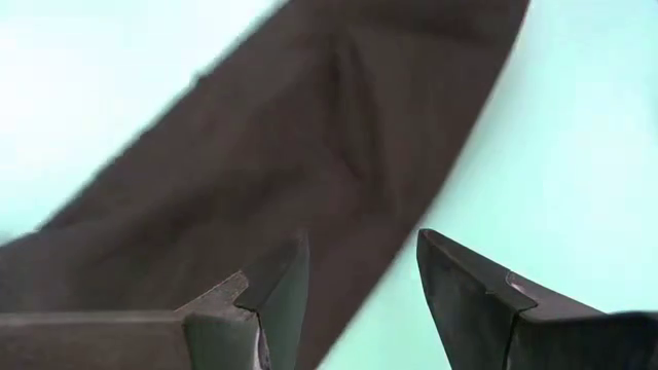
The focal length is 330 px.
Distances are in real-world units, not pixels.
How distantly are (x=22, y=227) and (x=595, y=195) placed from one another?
448 mm

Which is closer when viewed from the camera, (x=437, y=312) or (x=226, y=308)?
(x=226, y=308)

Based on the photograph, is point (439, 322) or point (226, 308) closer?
point (226, 308)

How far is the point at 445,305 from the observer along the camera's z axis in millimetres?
85

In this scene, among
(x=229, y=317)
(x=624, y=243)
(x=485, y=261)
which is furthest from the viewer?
(x=624, y=243)

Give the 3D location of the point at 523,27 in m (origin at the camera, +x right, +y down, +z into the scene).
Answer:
(0.175, -0.147, 0.300)

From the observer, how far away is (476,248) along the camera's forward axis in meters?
0.25

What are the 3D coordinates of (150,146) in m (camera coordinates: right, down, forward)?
(-0.153, -0.035, 0.279)

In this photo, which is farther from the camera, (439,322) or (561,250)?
(561,250)

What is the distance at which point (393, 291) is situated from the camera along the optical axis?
247 mm

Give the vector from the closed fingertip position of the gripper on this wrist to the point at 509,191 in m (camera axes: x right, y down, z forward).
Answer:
(0.132, -0.017, 0.154)

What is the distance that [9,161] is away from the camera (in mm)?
282

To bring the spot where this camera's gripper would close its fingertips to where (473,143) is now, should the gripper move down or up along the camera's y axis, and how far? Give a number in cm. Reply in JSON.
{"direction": "up", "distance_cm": 5.7}

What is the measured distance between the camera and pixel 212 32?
0.32 metres

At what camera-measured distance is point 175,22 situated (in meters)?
0.33

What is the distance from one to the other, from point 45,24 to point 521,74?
0.47m

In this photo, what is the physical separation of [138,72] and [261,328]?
0.33 metres

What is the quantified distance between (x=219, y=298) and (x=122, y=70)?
0.33 meters

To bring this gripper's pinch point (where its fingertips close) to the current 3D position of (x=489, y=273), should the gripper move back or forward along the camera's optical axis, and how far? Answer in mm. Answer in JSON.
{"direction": "back", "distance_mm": 36}

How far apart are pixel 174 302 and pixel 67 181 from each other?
13.9 cm

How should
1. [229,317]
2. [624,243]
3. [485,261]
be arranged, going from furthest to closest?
[624,243] → [485,261] → [229,317]

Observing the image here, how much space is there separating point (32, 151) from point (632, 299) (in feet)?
1.58

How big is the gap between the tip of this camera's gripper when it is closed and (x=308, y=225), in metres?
0.15

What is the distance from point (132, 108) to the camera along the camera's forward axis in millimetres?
296

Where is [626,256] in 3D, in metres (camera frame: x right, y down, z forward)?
(0.213, 0.049, 0.237)

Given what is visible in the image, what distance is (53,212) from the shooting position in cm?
26.3

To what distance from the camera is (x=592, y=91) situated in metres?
0.28
